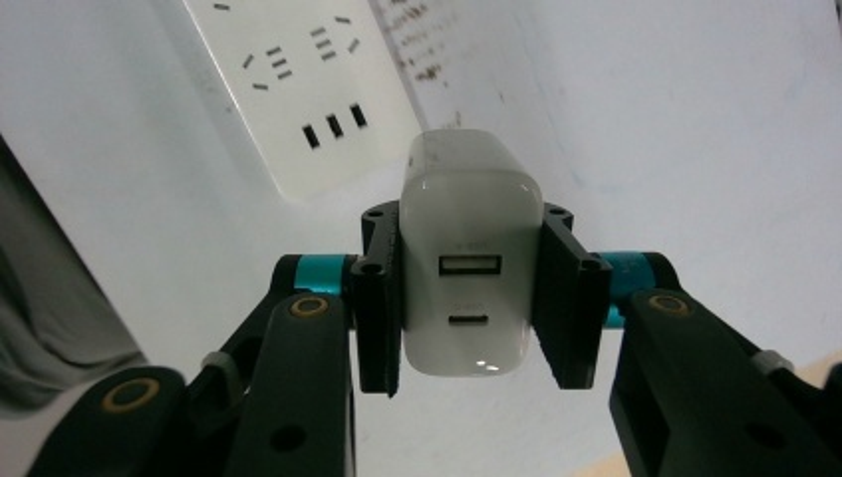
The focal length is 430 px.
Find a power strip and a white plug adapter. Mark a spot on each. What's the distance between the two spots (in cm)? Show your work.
Power strip: pixel (298, 54), depth ≈ 22.7 cm
White plug adapter: pixel (471, 203), depth ≈ 9.3 cm
Gap across the image ≈ 11.7 cm
Depth gap = 22.7 − 9.3 = 13.4 cm
Distance = √(gap across the image² + depth gap²) = √(11.7² + 13.4²) = 17.8 cm
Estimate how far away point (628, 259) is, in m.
0.091
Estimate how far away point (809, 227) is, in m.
0.314
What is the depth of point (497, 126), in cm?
27.5
